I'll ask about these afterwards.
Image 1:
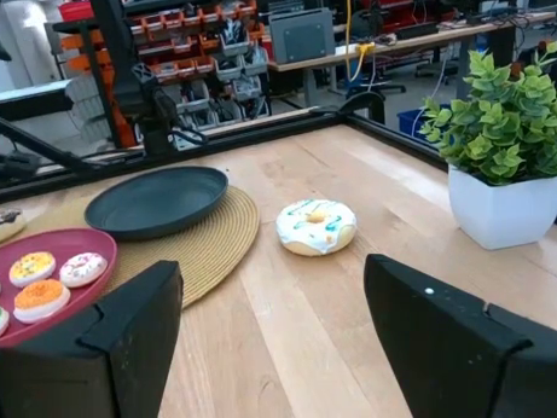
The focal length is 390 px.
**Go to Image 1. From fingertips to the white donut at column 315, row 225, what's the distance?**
11.3 inches

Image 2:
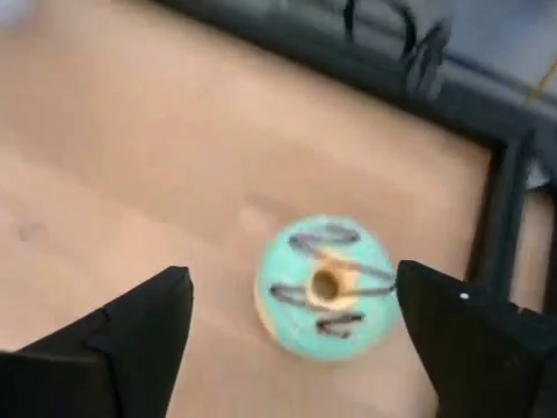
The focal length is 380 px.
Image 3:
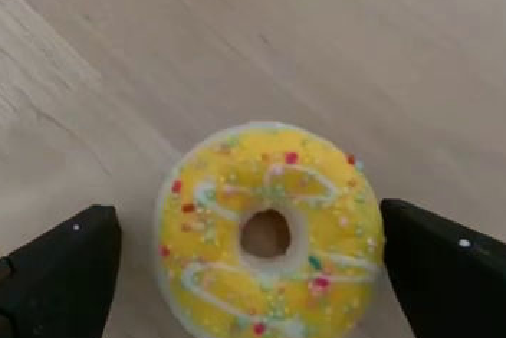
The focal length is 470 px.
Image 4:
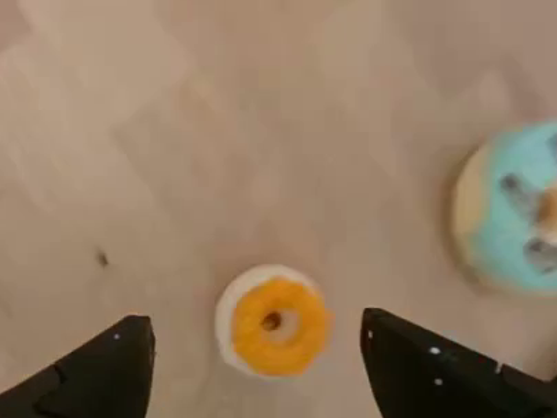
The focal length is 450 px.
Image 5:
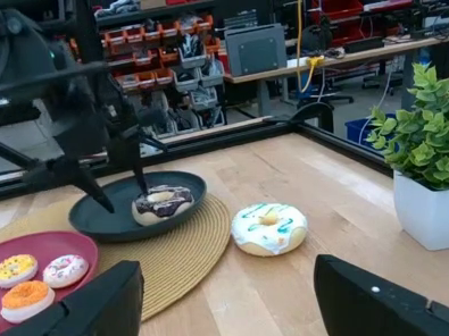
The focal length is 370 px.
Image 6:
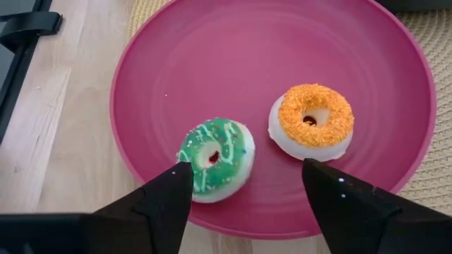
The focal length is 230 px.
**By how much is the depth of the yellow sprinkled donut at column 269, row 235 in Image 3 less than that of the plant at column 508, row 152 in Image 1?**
8.3 inches

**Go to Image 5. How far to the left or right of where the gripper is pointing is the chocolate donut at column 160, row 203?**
2.1 inches to the left

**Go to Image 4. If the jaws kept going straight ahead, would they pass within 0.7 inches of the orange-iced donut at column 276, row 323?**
no

